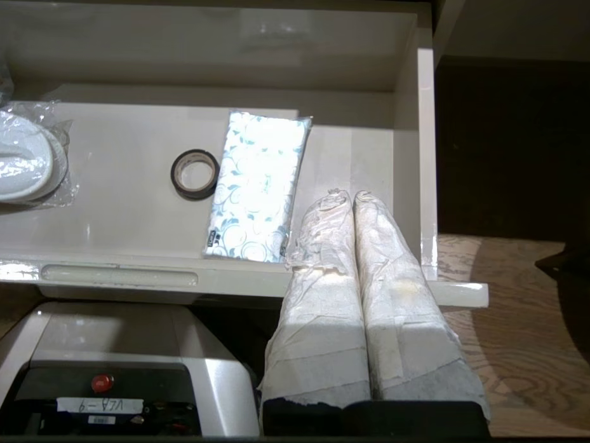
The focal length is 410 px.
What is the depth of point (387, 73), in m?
0.53
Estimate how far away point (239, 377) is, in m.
0.62
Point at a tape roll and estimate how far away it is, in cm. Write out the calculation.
Location: (196, 156)
Endpoints: (188, 199), (200, 149)
Apparent size = √((200 − 188)² + (199 − 149)²) = 51 px
Actual size ≈ 6.9 cm
Distance from the camera = focal length × actual size / apparent size = 410 × 6.9 / 51 = 55.5 cm
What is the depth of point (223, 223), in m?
0.50
